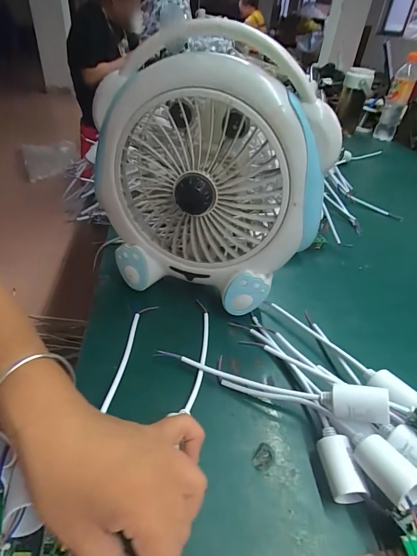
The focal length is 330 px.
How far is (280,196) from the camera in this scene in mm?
322

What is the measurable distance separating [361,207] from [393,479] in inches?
22.88

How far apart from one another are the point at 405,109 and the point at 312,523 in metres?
1.124

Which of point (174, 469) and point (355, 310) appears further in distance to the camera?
point (355, 310)

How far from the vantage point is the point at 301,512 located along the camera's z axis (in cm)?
25.4

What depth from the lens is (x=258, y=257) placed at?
36.9 cm

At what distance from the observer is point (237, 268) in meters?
0.380

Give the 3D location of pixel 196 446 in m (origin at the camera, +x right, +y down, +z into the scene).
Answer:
(-0.009, 0.124, 0.243)

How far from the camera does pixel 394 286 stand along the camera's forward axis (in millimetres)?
472

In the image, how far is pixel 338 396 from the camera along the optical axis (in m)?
0.278

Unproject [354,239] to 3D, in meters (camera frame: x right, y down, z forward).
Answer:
(0.249, -0.065, 0.566)

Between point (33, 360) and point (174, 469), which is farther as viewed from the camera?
point (33, 360)

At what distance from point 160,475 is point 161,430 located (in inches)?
1.43

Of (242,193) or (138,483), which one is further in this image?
(242,193)

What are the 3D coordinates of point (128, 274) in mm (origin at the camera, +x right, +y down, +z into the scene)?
(-99, -5, 410)

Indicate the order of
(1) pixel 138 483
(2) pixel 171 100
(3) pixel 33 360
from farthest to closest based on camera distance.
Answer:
(2) pixel 171 100, (3) pixel 33 360, (1) pixel 138 483

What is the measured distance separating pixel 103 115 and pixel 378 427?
0.375 meters

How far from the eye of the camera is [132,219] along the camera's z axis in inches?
15.18

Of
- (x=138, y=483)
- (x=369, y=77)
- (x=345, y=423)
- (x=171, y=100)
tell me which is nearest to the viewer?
(x=138, y=483)

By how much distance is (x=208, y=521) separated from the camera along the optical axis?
0.243 meters

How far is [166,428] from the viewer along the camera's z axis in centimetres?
23.8

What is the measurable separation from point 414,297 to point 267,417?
293mm

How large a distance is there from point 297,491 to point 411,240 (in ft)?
1.619
